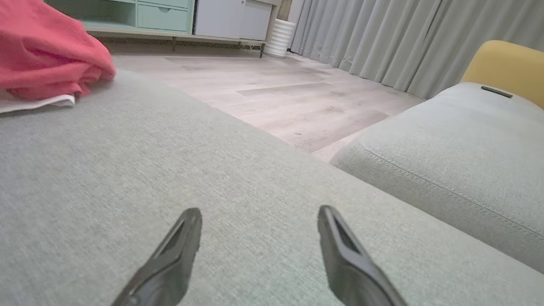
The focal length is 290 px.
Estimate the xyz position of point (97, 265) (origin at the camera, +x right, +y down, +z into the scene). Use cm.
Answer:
(-7.9, 5.0, 12.0)

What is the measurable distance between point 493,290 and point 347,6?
13.116 ft

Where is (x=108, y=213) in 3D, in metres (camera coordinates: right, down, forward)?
(-0.090, 0.033, 0.150)

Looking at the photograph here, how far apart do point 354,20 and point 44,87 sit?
389.9 cm

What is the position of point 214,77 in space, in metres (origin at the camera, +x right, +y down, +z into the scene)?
(-0.398, -0.514, 2.042)

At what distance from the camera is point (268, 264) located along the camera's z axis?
144 millimetres

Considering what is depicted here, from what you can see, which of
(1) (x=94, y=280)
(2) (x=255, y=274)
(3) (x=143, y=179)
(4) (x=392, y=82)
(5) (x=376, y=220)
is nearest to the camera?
(1) (x=94, y=280)

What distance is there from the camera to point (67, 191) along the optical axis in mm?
160

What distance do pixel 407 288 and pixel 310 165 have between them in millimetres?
157

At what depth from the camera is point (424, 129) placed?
0.594 m

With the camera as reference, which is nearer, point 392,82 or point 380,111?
point 380,111

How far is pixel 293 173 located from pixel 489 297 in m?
0.158

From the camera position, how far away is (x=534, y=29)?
277.9cm

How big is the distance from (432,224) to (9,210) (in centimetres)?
29.4

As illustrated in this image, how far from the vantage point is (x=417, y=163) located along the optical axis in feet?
1.530

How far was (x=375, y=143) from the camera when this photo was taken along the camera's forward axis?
51.7 cm

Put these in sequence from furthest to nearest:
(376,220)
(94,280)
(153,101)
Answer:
(153,101) → (376,220) → (94,280)

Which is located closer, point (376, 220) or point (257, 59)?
point (376, 220)

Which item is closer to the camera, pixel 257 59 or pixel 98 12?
pixel 98 12

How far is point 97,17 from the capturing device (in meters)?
1.842

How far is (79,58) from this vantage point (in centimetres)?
27.9

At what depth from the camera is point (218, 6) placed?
2.415 m

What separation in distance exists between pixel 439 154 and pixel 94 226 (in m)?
0.507
